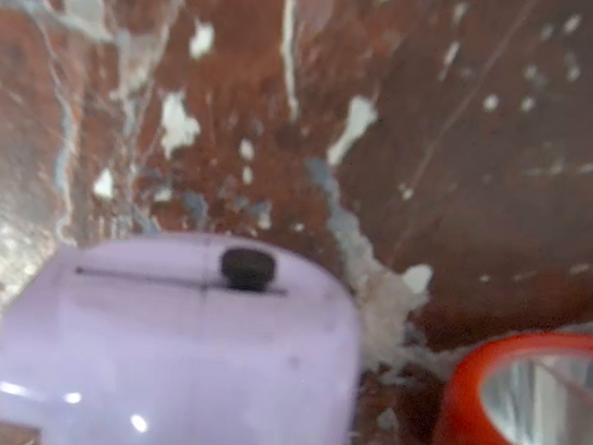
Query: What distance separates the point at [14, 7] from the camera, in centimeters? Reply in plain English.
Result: Measured from the camera, the point at [14, 7] is 7.3 cm away.
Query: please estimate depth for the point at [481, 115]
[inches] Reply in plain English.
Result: The range from the camera to the point at [481, 115] is 3.8 in.
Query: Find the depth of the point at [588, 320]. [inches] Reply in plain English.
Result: Seen from the camera, the point at [588, 320] lies at a depth of 4.5 in.
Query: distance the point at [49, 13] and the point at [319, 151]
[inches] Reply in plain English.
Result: The 3D distance between the point at [49, 13] and the point at [319, 151] comes to 1.8 in.
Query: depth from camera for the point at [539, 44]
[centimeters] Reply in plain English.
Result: From the viewpoint of this photo, the point at [539, 44] is 9.4 cm away.
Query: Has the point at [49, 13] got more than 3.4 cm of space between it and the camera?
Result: yes
